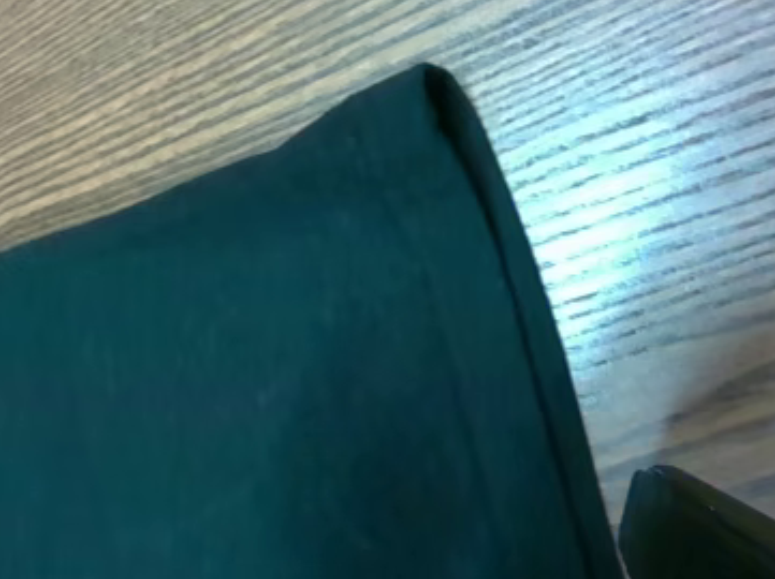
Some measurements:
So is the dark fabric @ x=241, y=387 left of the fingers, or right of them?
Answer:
For the dark fabric @ x=241, y=387, it's left.
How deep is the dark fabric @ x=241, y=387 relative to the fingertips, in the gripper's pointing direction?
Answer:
Something like 81 millimeters.
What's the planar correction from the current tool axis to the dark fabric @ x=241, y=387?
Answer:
You'd move 16 millimeters to the left and 40 millimeters down.
